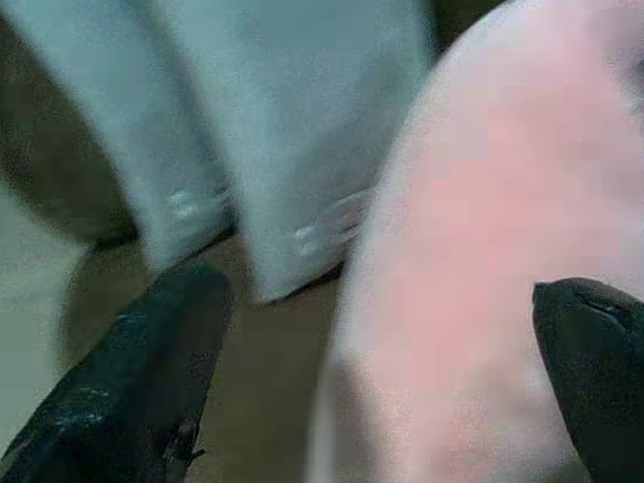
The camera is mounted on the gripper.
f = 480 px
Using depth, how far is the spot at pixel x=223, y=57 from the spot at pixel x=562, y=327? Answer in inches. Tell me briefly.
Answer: The distance is about 13.4 inches.
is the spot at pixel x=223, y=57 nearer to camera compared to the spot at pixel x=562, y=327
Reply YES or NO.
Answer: NO
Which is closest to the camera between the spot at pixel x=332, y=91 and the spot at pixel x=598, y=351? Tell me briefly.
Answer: The spot at pixel x=598, y=351 is nearer the lens.
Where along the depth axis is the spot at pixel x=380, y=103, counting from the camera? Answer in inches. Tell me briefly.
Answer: It's 16.4 inches away.
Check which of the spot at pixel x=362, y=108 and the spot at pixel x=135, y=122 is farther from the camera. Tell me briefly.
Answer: That would be the spot at pixel x=135, y=122.
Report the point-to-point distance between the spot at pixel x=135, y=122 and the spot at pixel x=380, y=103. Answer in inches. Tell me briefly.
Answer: 9.3 inches
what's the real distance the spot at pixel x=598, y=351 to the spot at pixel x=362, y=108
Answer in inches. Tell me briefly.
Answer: About 14.0 inches apart.
